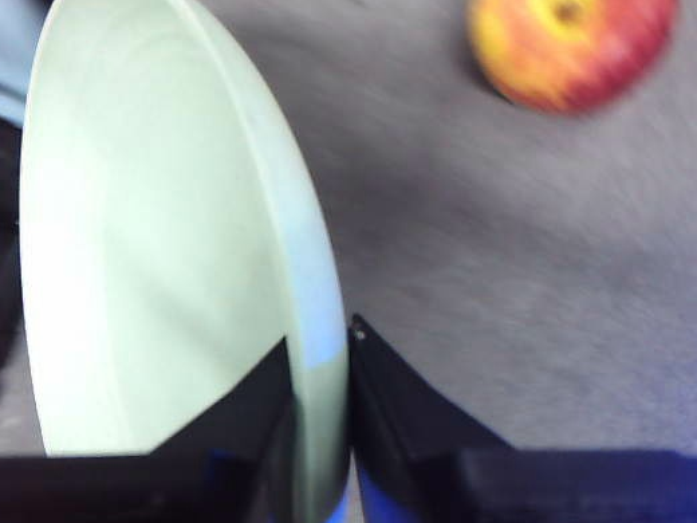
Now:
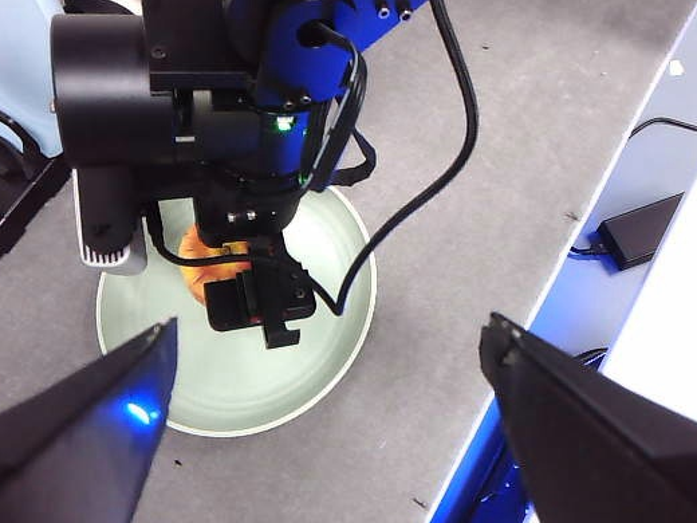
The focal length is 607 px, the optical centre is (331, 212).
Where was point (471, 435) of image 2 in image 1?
out of view
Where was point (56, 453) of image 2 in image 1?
on the gripper
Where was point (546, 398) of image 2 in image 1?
on the gripper
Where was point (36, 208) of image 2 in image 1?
hidden
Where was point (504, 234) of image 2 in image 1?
out of view
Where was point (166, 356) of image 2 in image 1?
on the gripper
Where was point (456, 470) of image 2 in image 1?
out of view
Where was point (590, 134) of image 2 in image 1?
out of view
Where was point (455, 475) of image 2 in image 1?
out of view
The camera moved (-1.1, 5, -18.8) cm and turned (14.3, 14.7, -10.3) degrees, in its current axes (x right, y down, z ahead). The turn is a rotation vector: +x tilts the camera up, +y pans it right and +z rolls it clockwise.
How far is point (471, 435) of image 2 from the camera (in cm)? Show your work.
Match in image 1: out of view, so can't triangulate
Estimated depth ≈ 39.0 cm
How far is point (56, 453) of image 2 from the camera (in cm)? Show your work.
Match in image 1: it moves with the camera, so can't triangulate
Estimated depth ≈ 8.3 cm
